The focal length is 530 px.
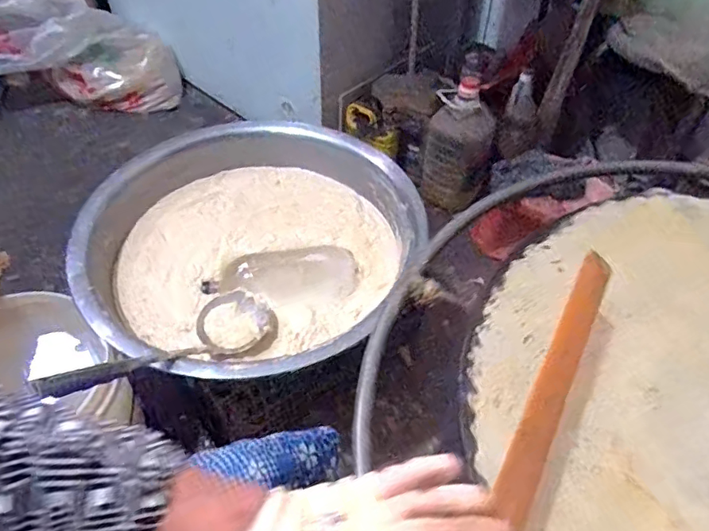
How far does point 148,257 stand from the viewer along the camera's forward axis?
2.899 ft

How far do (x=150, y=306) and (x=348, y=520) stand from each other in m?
0.579

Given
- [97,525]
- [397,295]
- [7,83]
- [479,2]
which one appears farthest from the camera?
[7,83]

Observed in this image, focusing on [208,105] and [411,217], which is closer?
[411,217]

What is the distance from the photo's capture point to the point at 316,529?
0.336m

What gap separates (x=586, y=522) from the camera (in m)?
0.423

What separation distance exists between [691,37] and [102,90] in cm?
155.0

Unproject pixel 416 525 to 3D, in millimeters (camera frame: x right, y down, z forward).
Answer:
(38, 158, 325)

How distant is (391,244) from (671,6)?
75.3 centimetres

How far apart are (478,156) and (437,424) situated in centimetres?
97.8

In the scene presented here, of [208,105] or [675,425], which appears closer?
[675,425]

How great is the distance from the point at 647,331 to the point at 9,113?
71.57 inches

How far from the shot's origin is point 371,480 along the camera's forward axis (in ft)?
1.180

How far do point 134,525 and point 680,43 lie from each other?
127.1 centimetres

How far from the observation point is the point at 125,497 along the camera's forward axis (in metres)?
0.319

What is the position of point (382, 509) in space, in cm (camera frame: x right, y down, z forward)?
(1.8, 15.5, 34.0)

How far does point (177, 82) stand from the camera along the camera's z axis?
166.5cm

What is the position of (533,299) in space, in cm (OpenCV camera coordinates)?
(18.9, 3.6, 56.4)

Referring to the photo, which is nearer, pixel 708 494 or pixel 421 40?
pixel 708 494

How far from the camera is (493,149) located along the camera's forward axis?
4.328 feet

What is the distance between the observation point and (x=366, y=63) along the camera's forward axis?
4.624ft

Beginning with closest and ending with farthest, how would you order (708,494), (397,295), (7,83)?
(708,494) → (397,295) → (7,83)

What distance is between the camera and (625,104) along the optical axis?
1.189 metres
